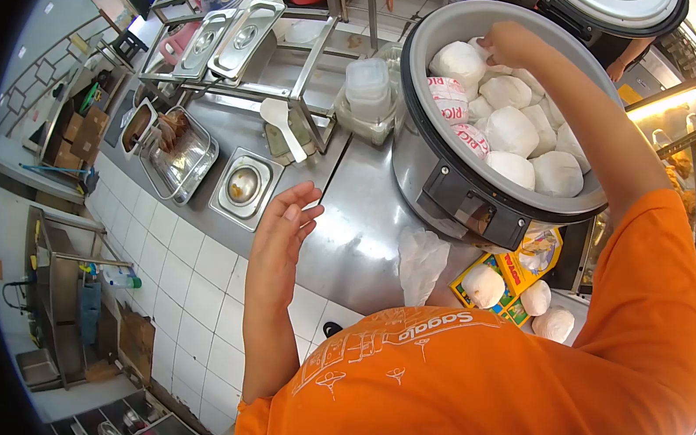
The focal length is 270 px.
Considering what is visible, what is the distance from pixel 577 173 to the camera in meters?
0.27

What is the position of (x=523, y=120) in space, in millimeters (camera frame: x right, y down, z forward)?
(235, -134, 293)

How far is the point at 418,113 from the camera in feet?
0.88

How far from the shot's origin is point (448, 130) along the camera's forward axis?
0.26m

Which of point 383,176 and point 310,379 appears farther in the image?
point 383,176

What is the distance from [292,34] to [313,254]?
0.62m

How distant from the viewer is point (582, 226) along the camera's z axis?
0.45 meters

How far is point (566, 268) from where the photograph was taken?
0.46 meters

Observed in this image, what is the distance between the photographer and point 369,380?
0.20 metres

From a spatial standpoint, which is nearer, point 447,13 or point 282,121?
point 447,13

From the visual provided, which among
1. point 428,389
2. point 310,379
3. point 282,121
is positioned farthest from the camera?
point 282,121

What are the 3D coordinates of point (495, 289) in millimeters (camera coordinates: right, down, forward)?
(286, 146, 460)

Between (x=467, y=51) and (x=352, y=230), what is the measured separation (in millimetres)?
410

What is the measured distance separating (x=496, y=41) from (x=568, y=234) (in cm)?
48.1

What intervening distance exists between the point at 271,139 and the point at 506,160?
481mm

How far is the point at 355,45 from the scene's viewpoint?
0.66m

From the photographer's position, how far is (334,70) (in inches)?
25.62

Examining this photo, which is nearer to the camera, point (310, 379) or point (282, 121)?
point (310, 379)

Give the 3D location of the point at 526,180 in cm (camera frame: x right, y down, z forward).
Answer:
(22.3, -4.6, 28.3)

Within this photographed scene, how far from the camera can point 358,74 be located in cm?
45.3

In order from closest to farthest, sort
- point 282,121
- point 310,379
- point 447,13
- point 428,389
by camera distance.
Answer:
1. point 428,389
2. point 310,379
3. point 447,13
4. point 282,121

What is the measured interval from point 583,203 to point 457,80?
0.815 ft

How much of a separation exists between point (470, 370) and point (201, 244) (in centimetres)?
175.2
